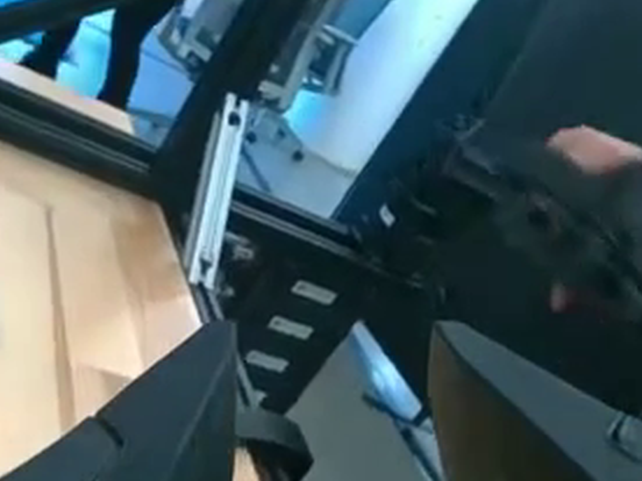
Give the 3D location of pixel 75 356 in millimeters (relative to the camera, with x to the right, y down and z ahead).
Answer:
(-126, 59, 379)

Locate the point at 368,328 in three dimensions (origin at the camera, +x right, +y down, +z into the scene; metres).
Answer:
(0.165, 0.315, 2.726)

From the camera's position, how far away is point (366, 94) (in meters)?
3.672

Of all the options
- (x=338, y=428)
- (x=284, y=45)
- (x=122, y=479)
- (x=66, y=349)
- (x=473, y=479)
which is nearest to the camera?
(x=122, y=479)

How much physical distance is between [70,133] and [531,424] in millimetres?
545

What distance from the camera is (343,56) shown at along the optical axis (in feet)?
12.064

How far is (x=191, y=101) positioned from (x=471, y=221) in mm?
288

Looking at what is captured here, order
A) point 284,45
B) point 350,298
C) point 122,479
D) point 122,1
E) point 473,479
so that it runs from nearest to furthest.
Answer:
1. point 122,479
2. point 473,479
3. point 122,1
4. point 284,45
5. point 350,298

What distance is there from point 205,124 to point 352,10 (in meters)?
3.185

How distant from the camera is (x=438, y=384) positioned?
0.335 feet

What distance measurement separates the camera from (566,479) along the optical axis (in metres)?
0.070

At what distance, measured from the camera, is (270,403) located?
0.733 metres

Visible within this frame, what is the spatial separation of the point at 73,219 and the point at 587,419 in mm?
468

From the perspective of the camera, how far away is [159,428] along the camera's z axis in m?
0.071

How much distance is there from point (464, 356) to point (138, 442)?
0.043 meters

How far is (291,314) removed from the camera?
696 millimetres

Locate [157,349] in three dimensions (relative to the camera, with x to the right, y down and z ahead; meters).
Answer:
(-0.095, 0.063, 0.429)

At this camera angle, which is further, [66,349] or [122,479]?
[66,349]

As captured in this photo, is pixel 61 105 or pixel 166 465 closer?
pixel 166 465

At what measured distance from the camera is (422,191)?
71.5 centimetres

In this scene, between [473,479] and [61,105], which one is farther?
[61,105]

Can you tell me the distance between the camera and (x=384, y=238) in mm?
724

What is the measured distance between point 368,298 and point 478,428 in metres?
0.635
